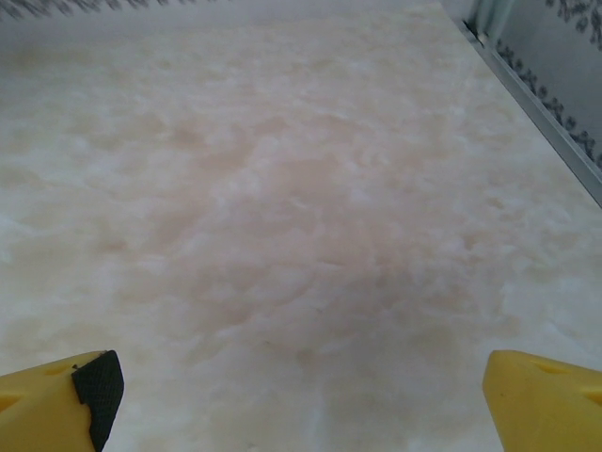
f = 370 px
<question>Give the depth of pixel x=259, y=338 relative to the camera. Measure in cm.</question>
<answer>23.8</answer>
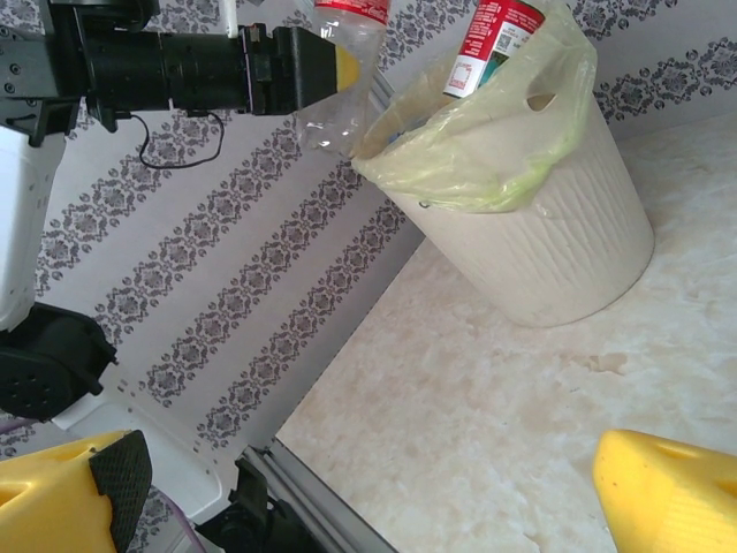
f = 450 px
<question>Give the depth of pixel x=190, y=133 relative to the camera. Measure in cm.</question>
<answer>79.7</answer>
